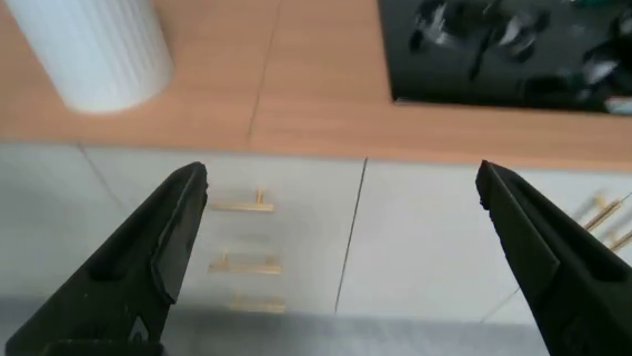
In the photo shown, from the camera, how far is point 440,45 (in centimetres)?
65.1

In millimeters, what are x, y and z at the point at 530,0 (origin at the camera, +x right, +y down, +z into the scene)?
(459, -380, 775)

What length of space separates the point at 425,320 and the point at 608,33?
86.2cm

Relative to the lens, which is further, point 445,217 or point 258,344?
point 258,344

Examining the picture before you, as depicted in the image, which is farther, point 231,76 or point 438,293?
point 438,293

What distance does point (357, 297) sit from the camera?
1010 mm

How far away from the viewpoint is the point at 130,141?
1.587 feet

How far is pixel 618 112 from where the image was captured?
0.556m

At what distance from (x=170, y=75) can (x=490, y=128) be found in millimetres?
478

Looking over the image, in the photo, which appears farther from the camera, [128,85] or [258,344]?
[258,344]

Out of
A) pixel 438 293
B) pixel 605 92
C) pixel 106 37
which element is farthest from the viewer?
pixel 438 293

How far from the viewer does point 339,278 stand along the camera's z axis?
0.904 metres

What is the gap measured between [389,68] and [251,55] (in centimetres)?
23.0

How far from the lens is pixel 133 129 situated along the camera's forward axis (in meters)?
0.490

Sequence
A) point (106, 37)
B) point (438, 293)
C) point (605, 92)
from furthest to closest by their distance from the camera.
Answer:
point (438, 293)
point (605, 92)
point (106, 37)

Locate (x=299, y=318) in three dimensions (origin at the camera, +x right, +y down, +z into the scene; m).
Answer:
(-0.052, 0.433, 1.118)

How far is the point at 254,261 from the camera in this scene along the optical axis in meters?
0.819

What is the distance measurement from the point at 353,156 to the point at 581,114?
0.364 meters

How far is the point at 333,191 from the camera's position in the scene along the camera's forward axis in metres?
0.594

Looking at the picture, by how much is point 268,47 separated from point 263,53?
21 millimetres

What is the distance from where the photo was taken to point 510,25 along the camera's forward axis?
670mm

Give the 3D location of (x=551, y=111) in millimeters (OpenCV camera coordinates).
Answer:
(360, -101, 553)

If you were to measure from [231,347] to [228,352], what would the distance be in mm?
15
